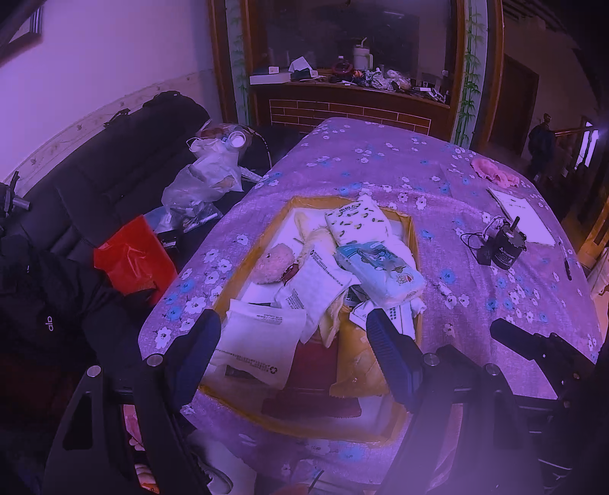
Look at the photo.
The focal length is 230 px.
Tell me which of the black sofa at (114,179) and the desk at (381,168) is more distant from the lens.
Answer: The black sofa
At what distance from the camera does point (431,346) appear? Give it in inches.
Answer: 8.4 in
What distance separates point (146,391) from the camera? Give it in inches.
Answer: 2.1 in
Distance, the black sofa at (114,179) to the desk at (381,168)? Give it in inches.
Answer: 39.9 in
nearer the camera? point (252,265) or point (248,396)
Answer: Point (248,396)
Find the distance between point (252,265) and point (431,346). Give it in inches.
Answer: 9.0 in
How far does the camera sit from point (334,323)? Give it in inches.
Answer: 7.3 in
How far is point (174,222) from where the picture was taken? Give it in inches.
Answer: 31.8 in
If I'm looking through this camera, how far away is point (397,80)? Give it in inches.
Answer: 36.6 in
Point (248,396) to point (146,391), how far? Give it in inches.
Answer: 5.6 in
